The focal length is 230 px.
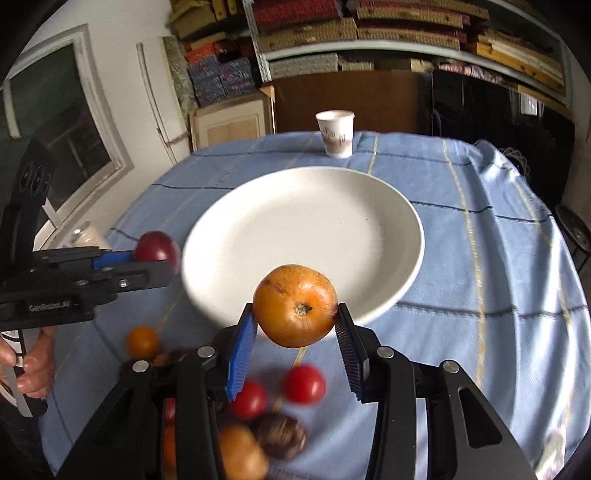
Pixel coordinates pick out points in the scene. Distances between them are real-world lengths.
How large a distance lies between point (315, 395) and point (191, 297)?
0.133 m

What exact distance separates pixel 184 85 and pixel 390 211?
174.0 cm

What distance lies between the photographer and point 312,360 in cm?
17.0

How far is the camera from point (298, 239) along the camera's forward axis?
26.4 cm

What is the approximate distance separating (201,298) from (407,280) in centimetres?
17.7

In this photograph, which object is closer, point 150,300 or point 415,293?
point 415,293

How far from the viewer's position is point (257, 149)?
52.8cm

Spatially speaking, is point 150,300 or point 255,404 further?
point 150,300

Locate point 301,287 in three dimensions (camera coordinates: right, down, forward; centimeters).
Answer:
(0.2, 1.7, 10.8)

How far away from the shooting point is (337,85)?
948mm

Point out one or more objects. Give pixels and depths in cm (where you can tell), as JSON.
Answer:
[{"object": "orange fruit", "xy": [296, 305], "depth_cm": 10.6}, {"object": "blue tablecloth", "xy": [480, 240], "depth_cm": 21.5}, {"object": "can", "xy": [87, 235]}, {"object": "plum", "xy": [157, 251], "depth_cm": 13.9}]

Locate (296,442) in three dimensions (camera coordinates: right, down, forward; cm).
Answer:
(0.0, 12.8, 11.2)

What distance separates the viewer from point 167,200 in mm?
427

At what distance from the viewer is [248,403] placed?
0.131 meters

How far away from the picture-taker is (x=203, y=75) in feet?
3.750

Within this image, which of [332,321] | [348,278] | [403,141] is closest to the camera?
[332,321]

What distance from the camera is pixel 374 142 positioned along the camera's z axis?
1.430ft

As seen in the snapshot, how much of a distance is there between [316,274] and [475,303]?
177 millimetres
